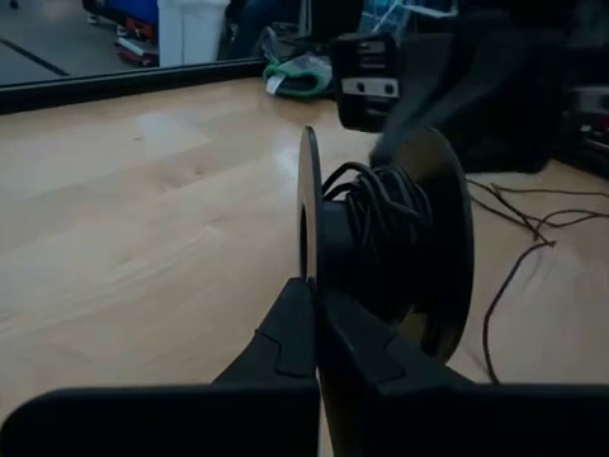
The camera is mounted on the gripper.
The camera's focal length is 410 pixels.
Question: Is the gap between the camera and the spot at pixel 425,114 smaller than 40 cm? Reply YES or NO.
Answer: YES.

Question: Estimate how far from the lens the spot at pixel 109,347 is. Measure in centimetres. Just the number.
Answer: 17.4

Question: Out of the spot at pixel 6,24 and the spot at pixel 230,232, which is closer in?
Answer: spot at pixel 230,232

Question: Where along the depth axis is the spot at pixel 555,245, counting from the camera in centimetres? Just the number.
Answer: 34.9

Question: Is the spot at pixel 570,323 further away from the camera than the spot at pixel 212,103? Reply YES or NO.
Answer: NO.

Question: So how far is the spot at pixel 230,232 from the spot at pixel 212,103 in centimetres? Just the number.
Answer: 23.8

